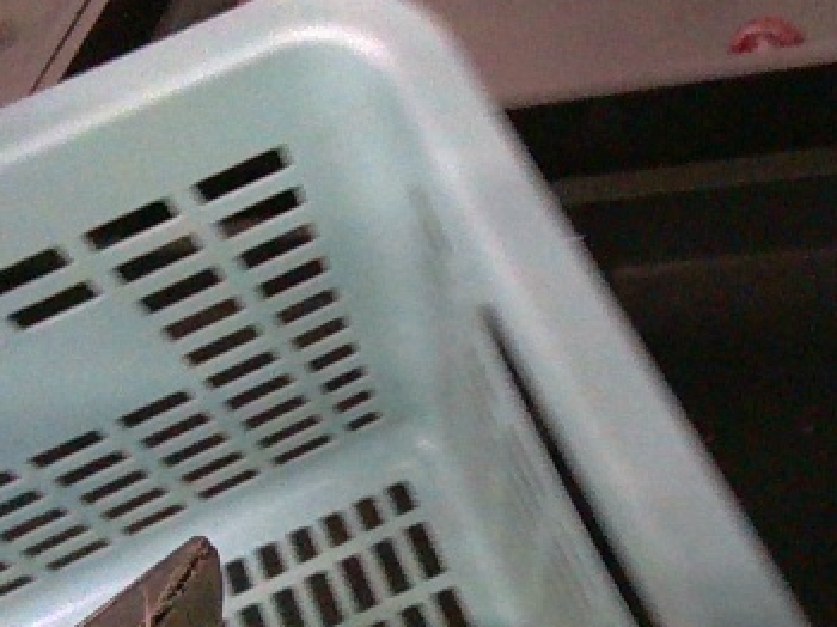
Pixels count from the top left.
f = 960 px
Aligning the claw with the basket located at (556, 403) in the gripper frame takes 0.4 cm to the left and 2.3 cm down.
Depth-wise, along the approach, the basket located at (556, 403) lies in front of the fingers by 7.1 cm.
